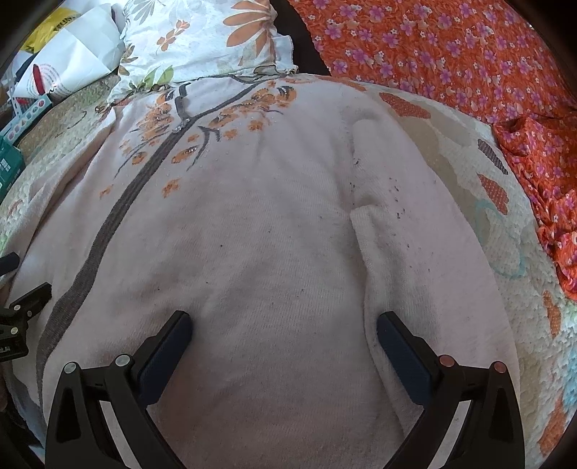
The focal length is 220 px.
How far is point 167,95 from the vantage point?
0.257 meters

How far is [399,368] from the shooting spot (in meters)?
0.077

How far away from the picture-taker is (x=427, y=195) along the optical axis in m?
0.139

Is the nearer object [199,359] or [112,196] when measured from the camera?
[199,359]

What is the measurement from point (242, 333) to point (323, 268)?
0.184 ft

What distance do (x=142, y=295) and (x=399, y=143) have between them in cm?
21.4

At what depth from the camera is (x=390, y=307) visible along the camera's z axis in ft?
0.331

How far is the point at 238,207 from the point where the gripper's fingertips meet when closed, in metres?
0.072

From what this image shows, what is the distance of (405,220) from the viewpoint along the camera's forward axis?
0.115 metres

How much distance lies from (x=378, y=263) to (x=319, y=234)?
4.1 centimetres

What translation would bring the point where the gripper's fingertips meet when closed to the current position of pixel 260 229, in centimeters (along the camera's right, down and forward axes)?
(-1.6, -4.8, 0.4)

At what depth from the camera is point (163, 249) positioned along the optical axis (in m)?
0.122

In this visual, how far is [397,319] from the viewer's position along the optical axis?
0.091 meters

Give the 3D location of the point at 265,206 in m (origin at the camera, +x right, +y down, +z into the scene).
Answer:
(-0.013, -0.028, 0.142)

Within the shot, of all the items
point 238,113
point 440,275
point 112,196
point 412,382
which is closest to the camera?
point 412,382

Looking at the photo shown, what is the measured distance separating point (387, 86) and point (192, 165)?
0.439 m

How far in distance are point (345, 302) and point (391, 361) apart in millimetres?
41

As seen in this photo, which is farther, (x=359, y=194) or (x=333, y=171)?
(x=333, y=171)

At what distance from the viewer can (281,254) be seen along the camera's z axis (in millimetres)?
126

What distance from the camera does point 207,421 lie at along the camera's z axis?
0.258 ft

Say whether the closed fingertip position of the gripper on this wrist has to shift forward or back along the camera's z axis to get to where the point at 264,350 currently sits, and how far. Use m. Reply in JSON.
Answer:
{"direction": "back", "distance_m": 0.029}

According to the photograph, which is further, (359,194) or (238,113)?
(238,113)

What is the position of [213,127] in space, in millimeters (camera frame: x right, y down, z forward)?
(-72, -123, 192)

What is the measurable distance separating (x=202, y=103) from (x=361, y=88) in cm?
25.3

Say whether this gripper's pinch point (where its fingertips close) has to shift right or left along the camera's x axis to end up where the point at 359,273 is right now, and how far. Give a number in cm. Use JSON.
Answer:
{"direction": "right", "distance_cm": 4.1}

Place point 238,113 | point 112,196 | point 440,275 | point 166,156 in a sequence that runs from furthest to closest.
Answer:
point 238,113, point 166,156, point 112,196, point 440,275

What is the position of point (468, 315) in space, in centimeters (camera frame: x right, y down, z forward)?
(12.8, 4.7, 11.1)
